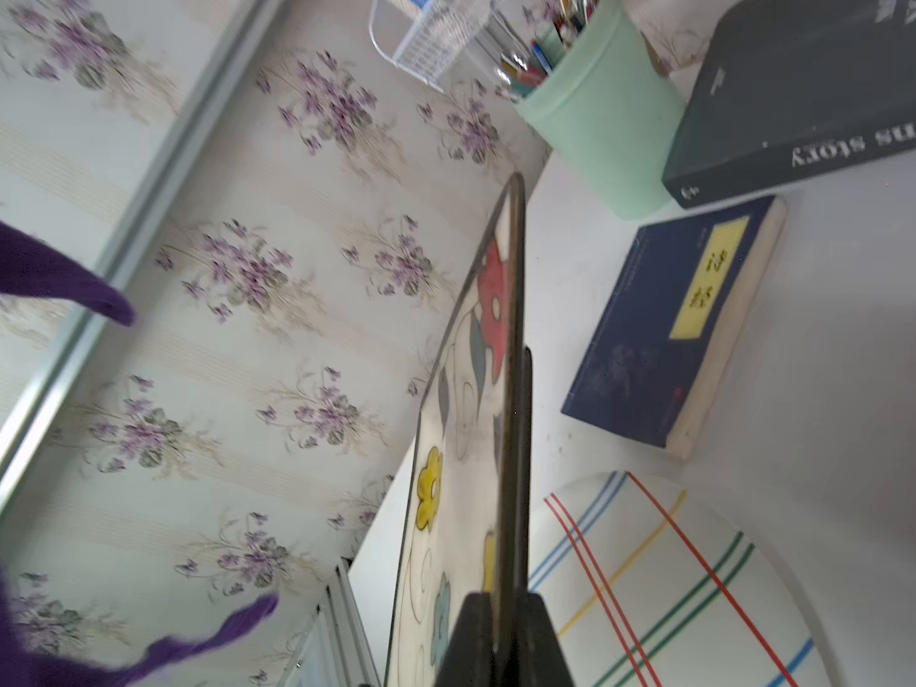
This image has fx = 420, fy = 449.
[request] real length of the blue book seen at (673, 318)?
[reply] 18.4cm
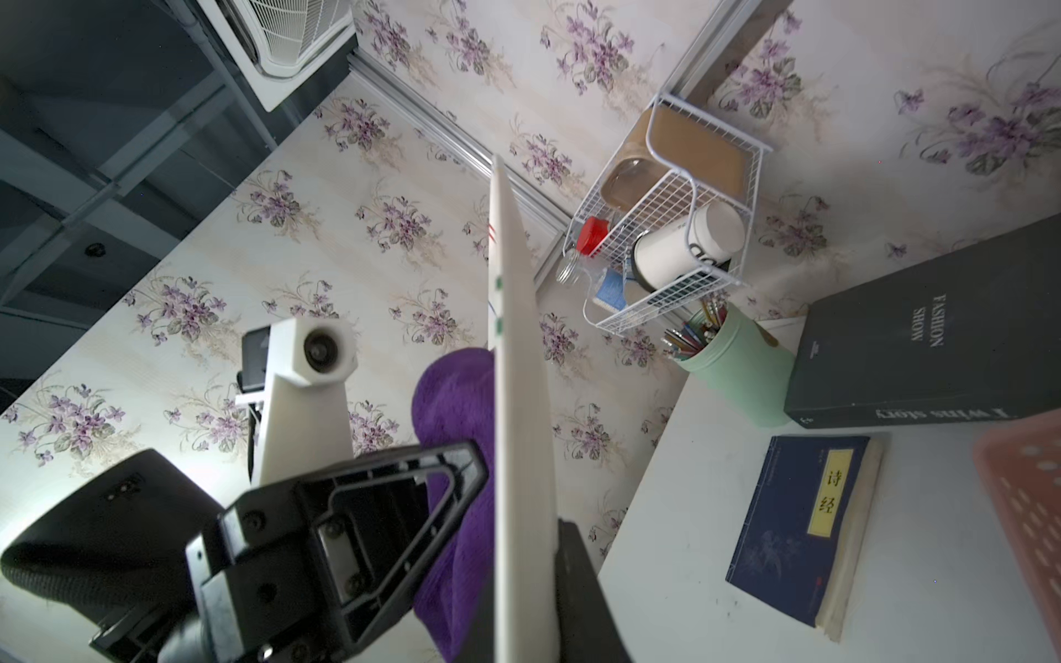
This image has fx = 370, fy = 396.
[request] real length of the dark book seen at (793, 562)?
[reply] 18.5cm
